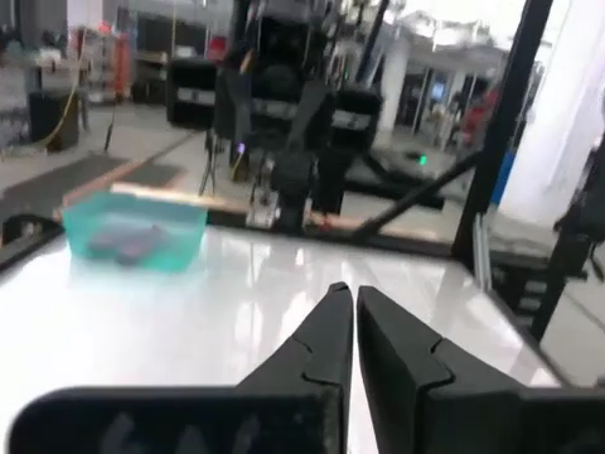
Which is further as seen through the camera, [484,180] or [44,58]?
[44,58]

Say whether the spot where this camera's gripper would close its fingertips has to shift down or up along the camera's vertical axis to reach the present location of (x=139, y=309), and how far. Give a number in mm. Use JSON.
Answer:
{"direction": "down", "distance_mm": 69}

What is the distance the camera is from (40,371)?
0.351m

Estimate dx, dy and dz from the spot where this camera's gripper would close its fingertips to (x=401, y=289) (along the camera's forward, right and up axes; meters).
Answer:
(0.464, 0.126, -0.068)

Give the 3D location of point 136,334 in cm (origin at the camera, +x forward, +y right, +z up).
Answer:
(40.6, -16.3, -10.6)

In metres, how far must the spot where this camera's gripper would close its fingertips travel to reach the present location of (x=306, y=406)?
0.076

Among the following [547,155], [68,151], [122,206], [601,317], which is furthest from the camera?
[547,155]

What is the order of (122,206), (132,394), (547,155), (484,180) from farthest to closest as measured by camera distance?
(547,155) > (484,180) > (122,206) > (132,394)

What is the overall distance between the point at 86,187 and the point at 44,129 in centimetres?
126.4

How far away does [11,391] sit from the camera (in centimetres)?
32.9

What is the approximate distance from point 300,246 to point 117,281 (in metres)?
0.266

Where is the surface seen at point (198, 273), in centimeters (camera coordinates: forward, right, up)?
(52.5, -13.2, -5.9)

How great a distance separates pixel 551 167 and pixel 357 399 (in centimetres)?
395.1

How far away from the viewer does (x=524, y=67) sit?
649mm

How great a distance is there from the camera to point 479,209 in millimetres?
759

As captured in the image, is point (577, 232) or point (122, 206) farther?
point (577, 232)

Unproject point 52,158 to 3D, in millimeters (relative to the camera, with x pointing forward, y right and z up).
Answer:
(2943, -1768, 486)

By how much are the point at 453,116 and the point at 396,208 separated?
10.652 feet

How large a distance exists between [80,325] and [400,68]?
3.624 m

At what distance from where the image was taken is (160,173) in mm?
2989

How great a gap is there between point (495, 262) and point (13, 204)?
2468 mm

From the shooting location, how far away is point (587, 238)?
2.551 ft

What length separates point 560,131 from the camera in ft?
11.431

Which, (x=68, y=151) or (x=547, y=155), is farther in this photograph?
(x=547, y=155)

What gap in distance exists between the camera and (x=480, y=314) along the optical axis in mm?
550

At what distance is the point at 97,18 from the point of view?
387.4cm

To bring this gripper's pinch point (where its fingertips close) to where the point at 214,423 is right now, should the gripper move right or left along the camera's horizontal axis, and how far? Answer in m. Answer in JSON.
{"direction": "left", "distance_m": 0.022}
